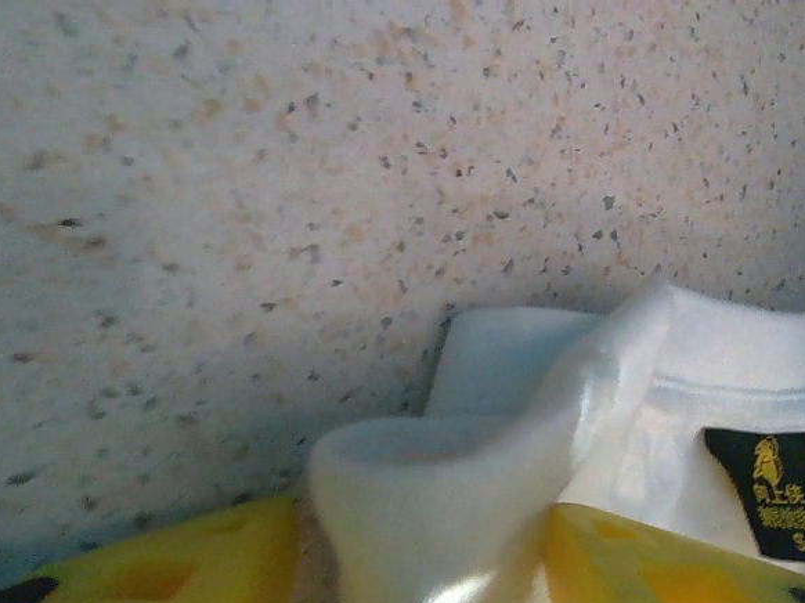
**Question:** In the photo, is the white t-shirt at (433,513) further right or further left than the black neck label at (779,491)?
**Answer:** left

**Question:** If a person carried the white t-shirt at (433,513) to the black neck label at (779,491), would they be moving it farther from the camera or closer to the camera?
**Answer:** farther

